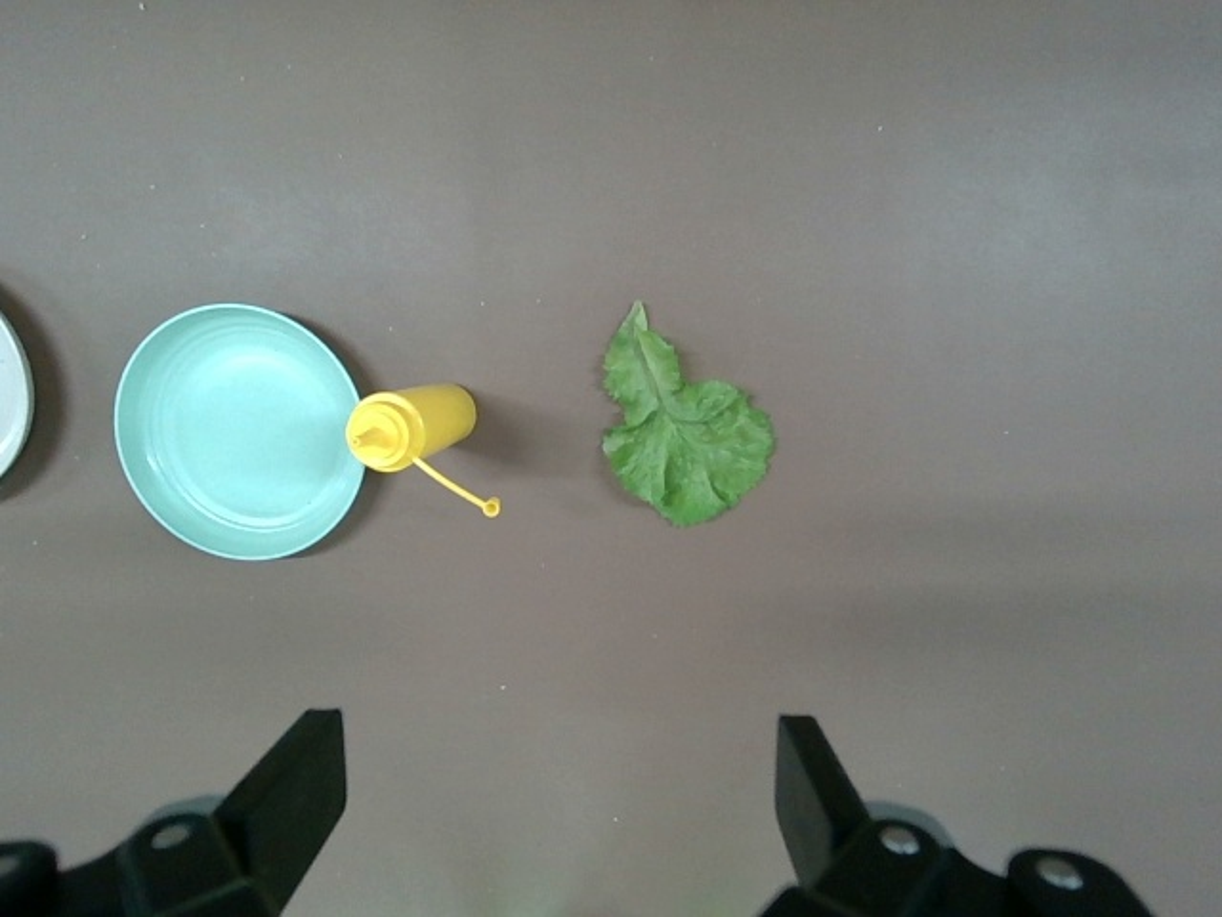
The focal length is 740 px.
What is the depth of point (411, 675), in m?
0.616
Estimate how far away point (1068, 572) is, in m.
0.574
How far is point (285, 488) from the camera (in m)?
0.587
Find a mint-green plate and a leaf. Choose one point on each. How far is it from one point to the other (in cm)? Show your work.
Mint-green plate: pixel (235, 402), depth ≈ 57.8 cm
Leaf: pixel (690, 449), depth ≈ 56.6 cm
Gap across the image ≈ 35.8 cm
Depth gap = 57.8 − 56.6 = 1.2 cm
Straight-line distance = √(gap across the image² + depth gap²) = √(35.8² + 1.2²) = 35.8 cm
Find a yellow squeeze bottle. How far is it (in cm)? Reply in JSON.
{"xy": [396, 428], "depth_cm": 42.7}
